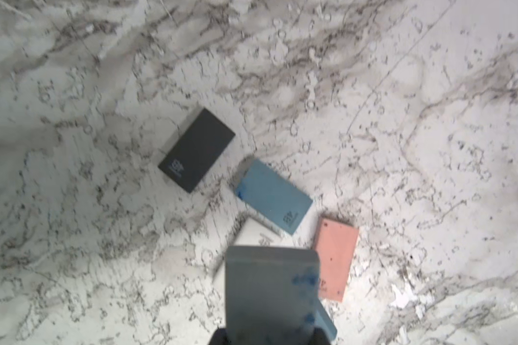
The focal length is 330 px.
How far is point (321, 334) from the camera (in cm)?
8.9
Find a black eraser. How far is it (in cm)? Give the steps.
Position in the image: (200, 146)
Endpoints: (173, 180), (220, 120)
Apparent size = sqrt((220 - 173)**2 + (180 - 120)**2) = 76 px
Real size ~ 4.4 cm
Distance = focal length * real size / apparent size = 330 * 4.4 / 76 = 19.1 cm
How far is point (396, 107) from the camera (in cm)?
21.8
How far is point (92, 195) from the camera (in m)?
0.195
